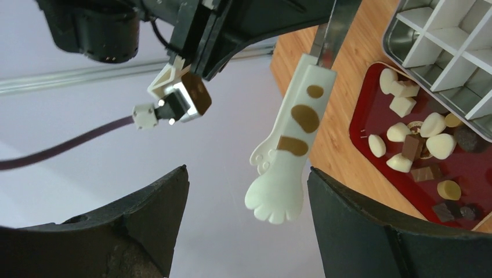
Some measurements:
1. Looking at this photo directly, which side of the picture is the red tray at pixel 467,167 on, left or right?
right
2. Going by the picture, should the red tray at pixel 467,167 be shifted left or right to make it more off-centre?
right
